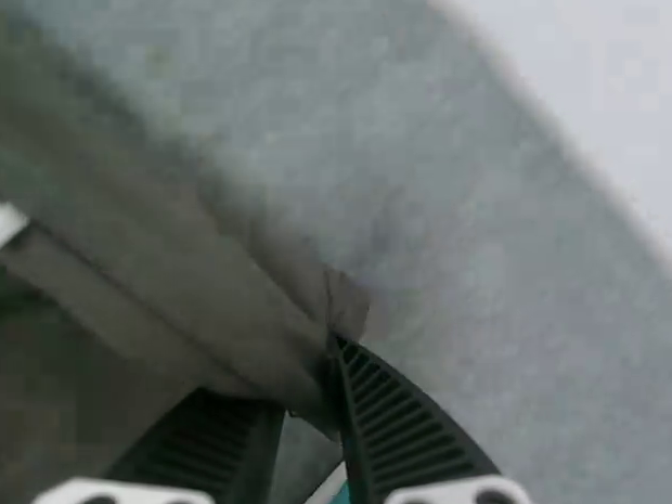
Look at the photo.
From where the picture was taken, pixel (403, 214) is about 26 centimeters away.
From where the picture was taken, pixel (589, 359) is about 33 centimeters away.
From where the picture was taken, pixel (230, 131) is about 20 centimeters away.
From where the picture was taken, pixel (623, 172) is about 34 centimeters away.
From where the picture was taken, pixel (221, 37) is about 22 centimeters away.
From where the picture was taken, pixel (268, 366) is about 11 centimeters away.
